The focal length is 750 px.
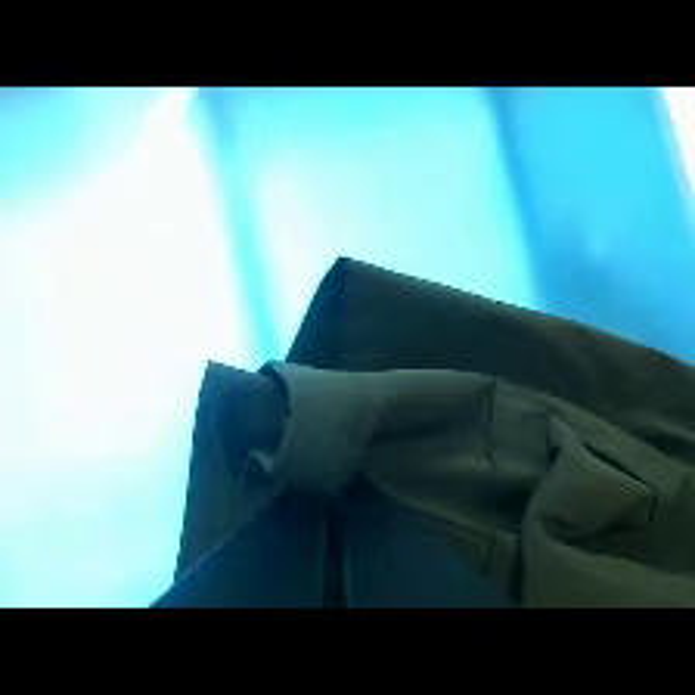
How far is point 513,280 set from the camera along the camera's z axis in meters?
0.344

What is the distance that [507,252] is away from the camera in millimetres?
345

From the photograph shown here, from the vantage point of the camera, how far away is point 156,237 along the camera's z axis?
0.325 metres

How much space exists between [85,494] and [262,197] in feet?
0.491

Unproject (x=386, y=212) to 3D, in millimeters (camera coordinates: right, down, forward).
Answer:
(28, -67, 340)

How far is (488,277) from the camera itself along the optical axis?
343 mm

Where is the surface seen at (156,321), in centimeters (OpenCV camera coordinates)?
(-7.2, -1.7, 32.1)

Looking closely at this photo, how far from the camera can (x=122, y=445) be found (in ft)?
1.030

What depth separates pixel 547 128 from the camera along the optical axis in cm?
35.4

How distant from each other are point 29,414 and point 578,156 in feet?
0.901

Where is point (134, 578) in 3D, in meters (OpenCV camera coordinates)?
(-0.078, 0.091, 0.309)

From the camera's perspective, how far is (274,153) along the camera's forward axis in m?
0.337

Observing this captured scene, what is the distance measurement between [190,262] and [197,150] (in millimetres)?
51

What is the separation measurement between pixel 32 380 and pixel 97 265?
56mm

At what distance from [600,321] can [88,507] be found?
0.794 feet

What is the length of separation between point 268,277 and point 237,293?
0.015 metres

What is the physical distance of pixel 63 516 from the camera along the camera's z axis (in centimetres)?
30.8

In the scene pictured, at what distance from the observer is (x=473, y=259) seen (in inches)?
13.49
